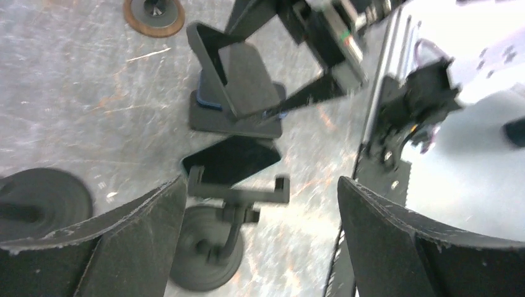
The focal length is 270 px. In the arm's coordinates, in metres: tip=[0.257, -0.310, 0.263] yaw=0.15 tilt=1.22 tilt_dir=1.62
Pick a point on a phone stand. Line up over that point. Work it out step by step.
Phone stand: pixel (210, 247)
Spot straight below the gripper: (246, 195)
Gap right in the image ≈ -0.010 m
Gap up in the image ≈ -0.041 m
Image right, in the arm's axes = (cos(yaw), sin(yaw)) = (cos(0.15), sin(0.15)) = (0.989, 0.149)
Image up, in the arm's axes = (-sin(yaw), cos(yaw)) = (-0.149, 0.989)
Move = gap right × image right + gap up × image up = -0.010 × (0.989, 0.149) + (-0.041) × (-0.149, 0.989) = (-0.004, -0.042) m
Goal = tip + move = (0.257, -0.310) + (-0.004, -0.042) = (0.253, -0.352) m
Distance to move = √((-0.004)² + (-0.042)²) = 0.042 m
Lined up before the move (within 0.02 m)? 0.042 ≥ 0.02, so no
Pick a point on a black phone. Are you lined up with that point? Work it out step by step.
Black phone: pixel (241, 154)
Spot straight below the gripper: (246, 195)
Gap right in the image ≈ 0.030 m
Gap up in the image ≈ 0.092 m
Image right, in the arm's axes = (cos(yaw), sin(yaw)) = (cos(0.15), sin(0.15)) = (0.989, 0.149)
Image up, in the arm's axes = (-sin(yaw), cos(yaw)) = (-0.149, 0.989)
Move = gap right × image right + gap up × image up = 0.030 × (0.989, 0.149) + 0.092 × (-0.149, 0.989) = (0.016, 0.095) m
Goal = tip + move = (0.257, -0.310) + (0.016, 0.095) = (0.273, -0.215) m
Distance to move = √(0.016² + 0.095²) = 0.096 m
Lined up (within 0.02 m)? 0.096 ≥ 0.02, so no
